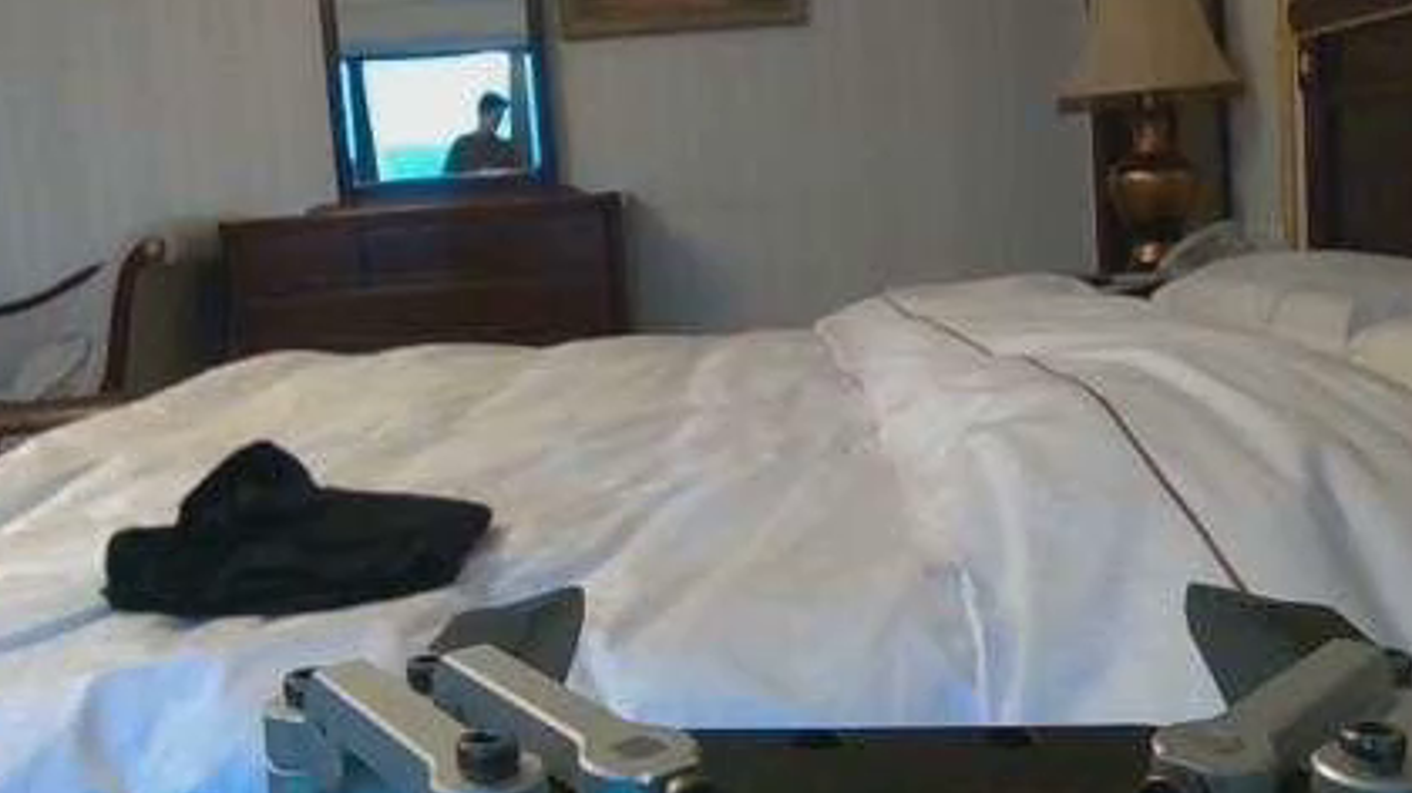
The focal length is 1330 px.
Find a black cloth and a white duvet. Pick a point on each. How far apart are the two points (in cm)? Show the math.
Black cloth: pixel (260, 542), depth ≈ 102.0 cm
White duvet: pixel (939, 509), depth ≈ 101.6 cm
Difference in the image plane ≈ 52.4 cm
Depth difference = 102.0 - 101.6 = 0.4 cm
Distance = √(difference in the image plane² + depth difference²) = √(52.4² + 0.4²) = 52.4 cm
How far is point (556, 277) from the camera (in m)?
3.869
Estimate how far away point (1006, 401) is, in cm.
112.4
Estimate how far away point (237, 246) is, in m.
3.797
